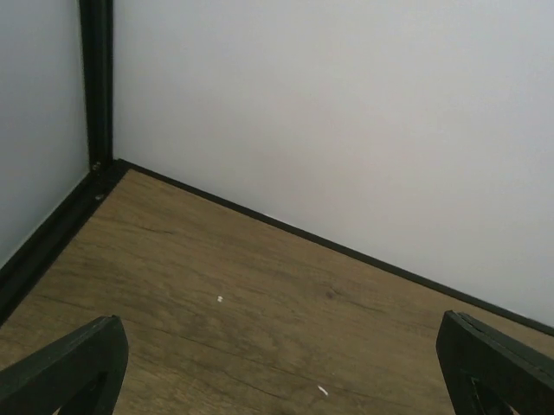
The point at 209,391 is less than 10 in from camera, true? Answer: No.
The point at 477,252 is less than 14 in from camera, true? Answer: No.
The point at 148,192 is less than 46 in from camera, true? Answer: Yes.
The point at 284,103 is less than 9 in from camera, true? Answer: No.
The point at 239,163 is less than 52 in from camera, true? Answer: Yes.
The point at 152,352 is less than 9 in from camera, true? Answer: No.
